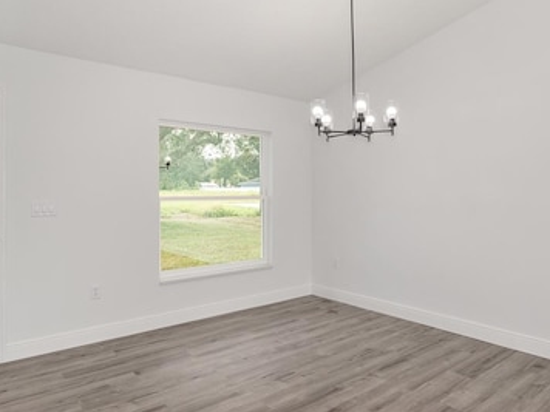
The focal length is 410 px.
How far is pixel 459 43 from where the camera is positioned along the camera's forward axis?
3.88m

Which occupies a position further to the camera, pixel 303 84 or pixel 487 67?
pixel 303 84

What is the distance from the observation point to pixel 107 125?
414 cm

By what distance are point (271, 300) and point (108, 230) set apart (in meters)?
2.11

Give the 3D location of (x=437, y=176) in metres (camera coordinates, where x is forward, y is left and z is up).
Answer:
(4.08, -1.71, 0.31)

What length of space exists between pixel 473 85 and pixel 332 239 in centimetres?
252

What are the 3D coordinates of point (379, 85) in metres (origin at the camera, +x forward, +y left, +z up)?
(4.69, -1.24, 1.41)

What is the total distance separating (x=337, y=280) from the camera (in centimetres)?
528

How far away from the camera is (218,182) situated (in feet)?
16.6

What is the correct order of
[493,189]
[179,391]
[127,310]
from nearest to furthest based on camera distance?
[179,391] → [493,189] → [127,310]

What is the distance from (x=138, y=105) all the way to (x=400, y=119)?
9.04 ft

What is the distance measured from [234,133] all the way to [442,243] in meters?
2.76

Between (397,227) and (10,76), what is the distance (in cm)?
387

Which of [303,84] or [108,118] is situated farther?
[303,84]

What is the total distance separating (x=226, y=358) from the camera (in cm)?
355

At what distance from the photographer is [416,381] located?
295cm

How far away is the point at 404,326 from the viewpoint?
4.19 meters

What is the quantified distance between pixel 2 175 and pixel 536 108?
4526 mm

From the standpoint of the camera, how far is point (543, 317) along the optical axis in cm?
330

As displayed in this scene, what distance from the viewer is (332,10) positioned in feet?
11.8

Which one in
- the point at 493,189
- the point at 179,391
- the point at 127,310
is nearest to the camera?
the point at 179,391

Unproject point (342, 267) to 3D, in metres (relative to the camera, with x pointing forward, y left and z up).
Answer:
(5.21, -0.89, -0.79)
